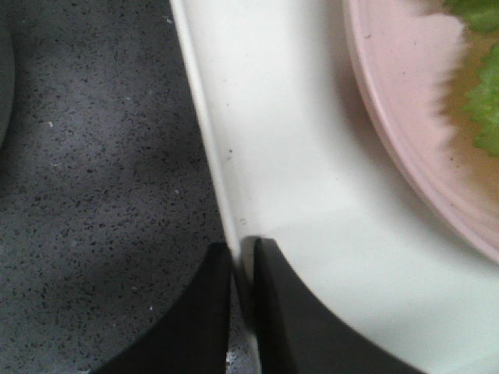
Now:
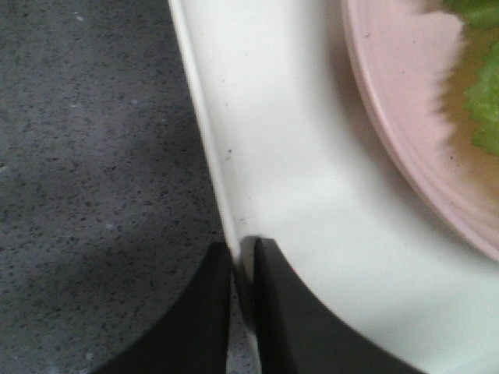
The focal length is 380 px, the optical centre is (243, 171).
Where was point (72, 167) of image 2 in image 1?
[163, 156]
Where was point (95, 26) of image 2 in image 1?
hidden
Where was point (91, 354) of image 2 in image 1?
hidden
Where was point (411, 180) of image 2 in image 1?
moved
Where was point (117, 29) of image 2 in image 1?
hidden
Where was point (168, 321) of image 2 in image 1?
on the gripper
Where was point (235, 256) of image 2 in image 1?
on the gripper
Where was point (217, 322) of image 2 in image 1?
on the gripper
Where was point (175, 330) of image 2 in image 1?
on the gripper
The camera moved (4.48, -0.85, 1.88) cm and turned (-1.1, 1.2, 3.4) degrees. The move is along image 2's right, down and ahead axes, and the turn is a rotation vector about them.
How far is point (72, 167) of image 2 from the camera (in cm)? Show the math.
Match in image 1: (163, 156)
Lens distortion: small
Without the rotation = (163, 156) rotated by (1.1, -1.2, -3.4) degrees = (154, 154)
Shift in x = 154 - 72 = 82 px
Pixels from centre = 154 - 243 = -89 px
Depth = (focal length * move right - pixels from centre * move ahead) / shift = (380 * 4.48 - (-89) * 1.88) / 82 = (1702.4 - (-167.32)) / 82 = 1869.72 / 82 = 22.8 cm
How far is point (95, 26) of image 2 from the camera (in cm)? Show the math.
Match in image 1: hidden, so can't triangulate
Depth by eye ≈ 24.7 cm
